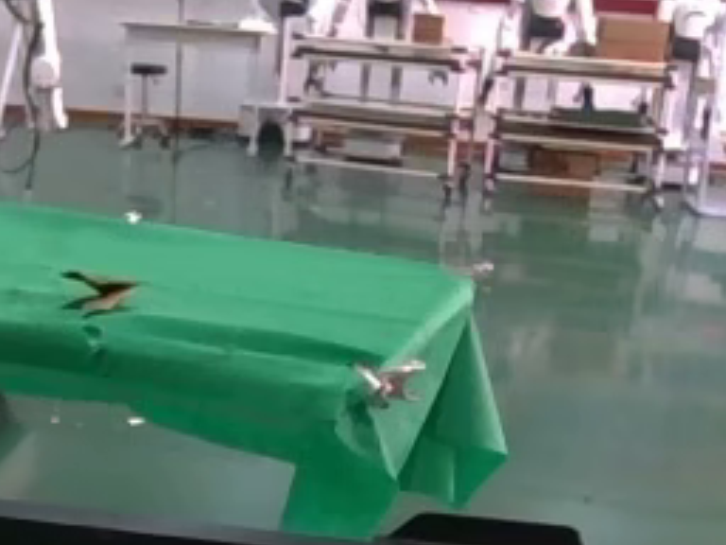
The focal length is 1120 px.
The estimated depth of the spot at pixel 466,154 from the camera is 620.6 cm.
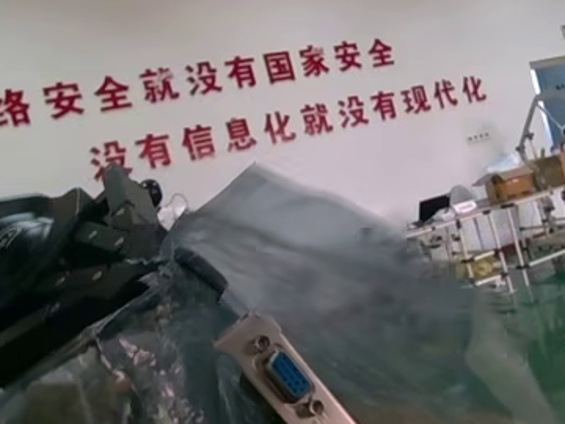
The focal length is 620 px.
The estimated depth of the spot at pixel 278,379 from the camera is 16.6 cm.
